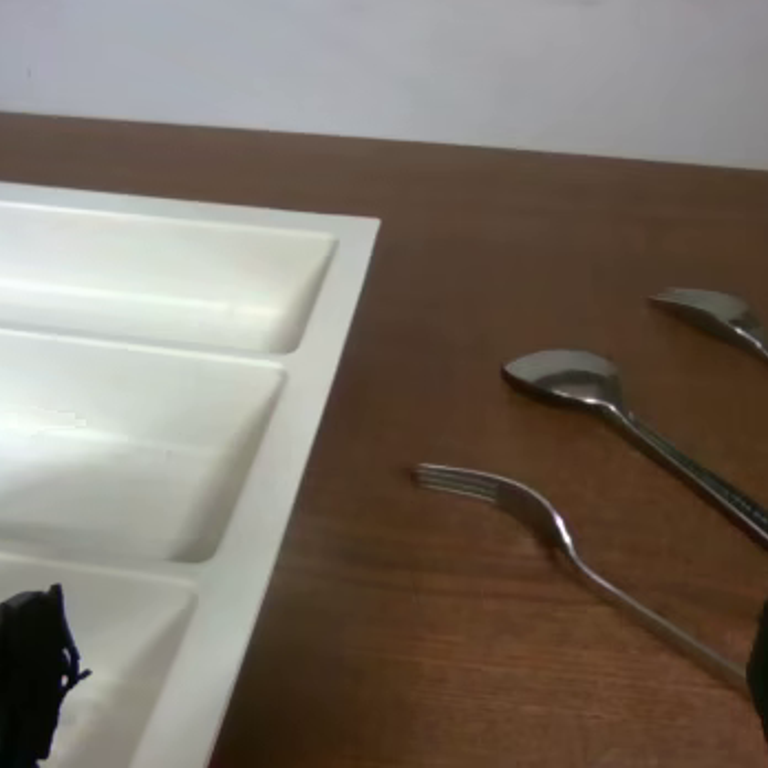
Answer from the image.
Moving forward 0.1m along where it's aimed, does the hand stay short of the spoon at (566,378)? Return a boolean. true
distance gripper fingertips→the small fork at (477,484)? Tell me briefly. Roughly 0.219m.
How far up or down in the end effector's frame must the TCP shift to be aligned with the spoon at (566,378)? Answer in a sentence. It's 0.080m down in the gripper's frame.
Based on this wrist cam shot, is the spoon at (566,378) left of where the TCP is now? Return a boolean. false
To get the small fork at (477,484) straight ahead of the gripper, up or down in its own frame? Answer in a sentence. The gripper should go down.
